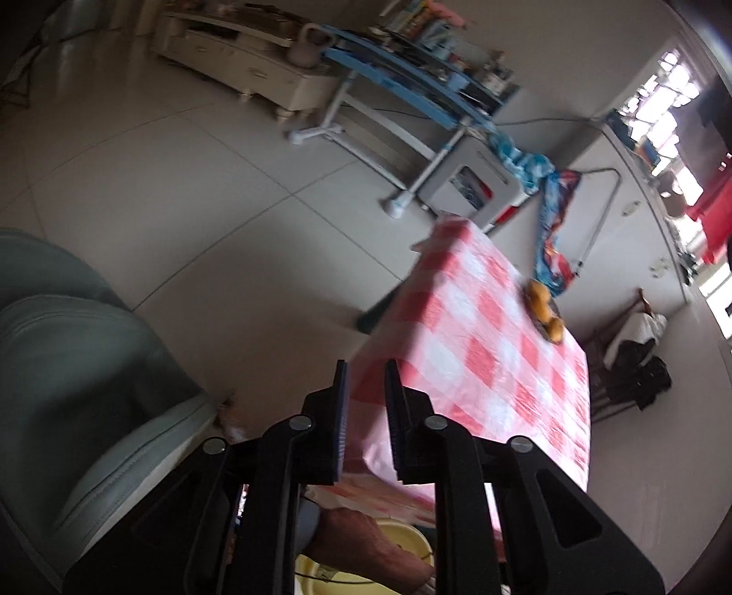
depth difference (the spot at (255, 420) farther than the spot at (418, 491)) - 34 cm
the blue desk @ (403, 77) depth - 82 cm
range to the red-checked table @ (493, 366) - 35 cm
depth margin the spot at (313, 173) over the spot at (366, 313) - 27 cm
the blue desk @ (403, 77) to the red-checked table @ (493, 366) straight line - 104 cm
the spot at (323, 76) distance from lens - 104 cm
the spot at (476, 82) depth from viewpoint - 94 cm
